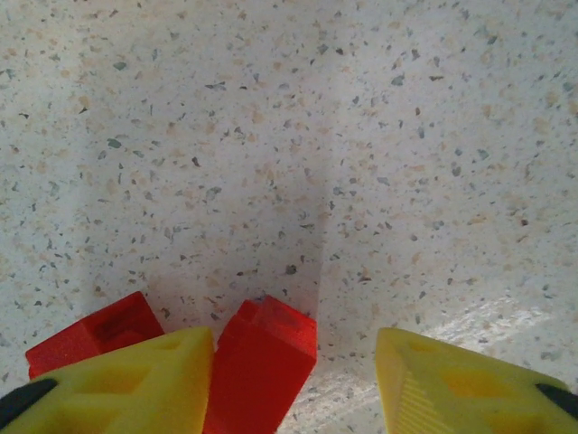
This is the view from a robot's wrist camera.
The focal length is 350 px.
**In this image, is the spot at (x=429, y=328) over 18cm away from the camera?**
No.

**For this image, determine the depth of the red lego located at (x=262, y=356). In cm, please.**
Approximately 9.0cm.

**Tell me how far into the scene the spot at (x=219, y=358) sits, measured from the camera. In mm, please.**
Approximately 94mm.

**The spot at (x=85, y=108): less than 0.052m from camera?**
No.

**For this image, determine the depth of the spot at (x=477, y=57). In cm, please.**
Approximately 11.1cm.

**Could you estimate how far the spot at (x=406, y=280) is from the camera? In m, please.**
Approximately 0.116m.

